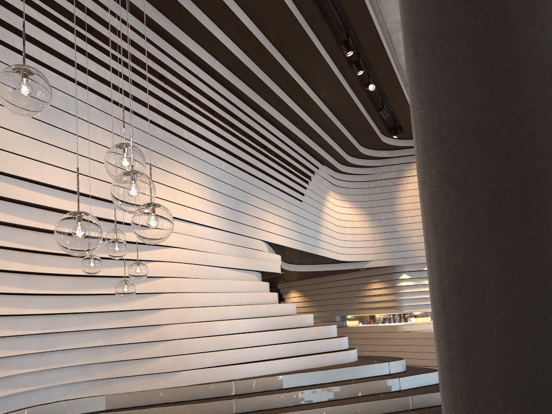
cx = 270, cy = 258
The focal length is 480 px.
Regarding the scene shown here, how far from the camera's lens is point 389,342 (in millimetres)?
13475

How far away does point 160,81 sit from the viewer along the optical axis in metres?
5.77

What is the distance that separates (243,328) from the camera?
611 centimetres

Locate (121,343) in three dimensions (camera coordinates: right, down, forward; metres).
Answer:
(-1.62, 0.92, 5.18)

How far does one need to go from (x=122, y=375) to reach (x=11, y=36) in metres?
3.41

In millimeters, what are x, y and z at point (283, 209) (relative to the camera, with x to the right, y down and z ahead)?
(251, -921, 8933)

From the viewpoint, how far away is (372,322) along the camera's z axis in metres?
14.3

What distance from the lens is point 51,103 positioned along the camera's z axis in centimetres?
417

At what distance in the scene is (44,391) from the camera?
4.85 meters

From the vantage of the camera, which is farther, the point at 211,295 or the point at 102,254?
the point at 211,295

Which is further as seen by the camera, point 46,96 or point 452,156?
point 46,96

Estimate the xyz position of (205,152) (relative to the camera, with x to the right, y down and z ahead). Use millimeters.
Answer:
(-889, -1455, 6515)

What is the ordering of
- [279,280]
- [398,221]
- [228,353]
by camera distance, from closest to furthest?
[228,353] → [398,221] → [279,280]

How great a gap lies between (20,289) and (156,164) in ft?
6.85

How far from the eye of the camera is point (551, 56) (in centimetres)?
59

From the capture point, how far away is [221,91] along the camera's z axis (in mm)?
7254

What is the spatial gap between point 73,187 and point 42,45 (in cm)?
127

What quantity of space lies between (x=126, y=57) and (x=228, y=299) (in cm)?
317

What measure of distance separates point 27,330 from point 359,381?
3870 millimetres

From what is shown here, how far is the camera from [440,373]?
0.74 meters

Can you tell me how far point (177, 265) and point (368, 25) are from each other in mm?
4787

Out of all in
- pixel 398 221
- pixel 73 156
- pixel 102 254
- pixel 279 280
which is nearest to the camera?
pixel 73 156

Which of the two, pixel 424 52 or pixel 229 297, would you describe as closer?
pixel 424 52
